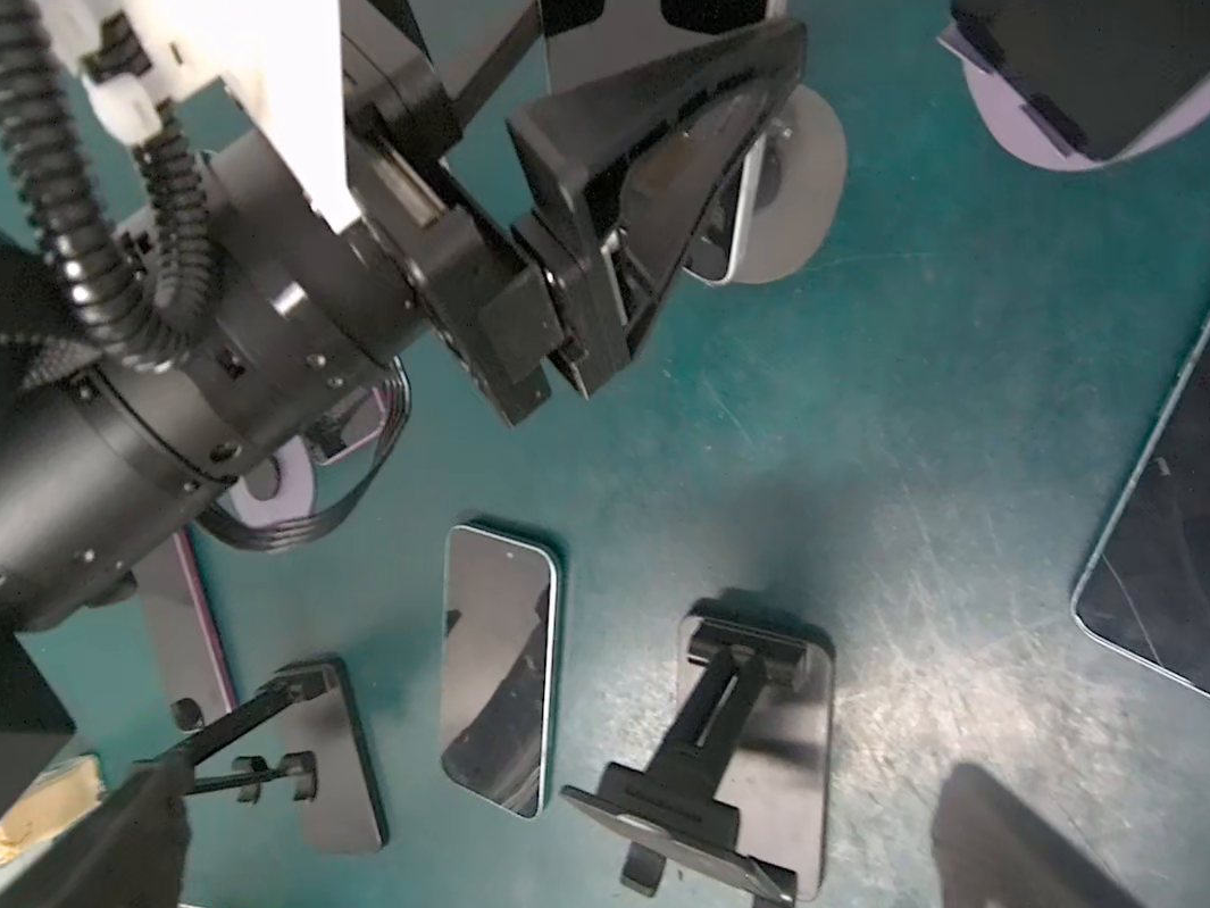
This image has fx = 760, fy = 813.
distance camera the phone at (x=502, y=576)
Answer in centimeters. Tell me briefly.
42.4 centimetres.

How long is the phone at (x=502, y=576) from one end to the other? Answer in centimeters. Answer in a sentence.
I'd put the phone at (x=502, y=576) at 14.8 centimetres.

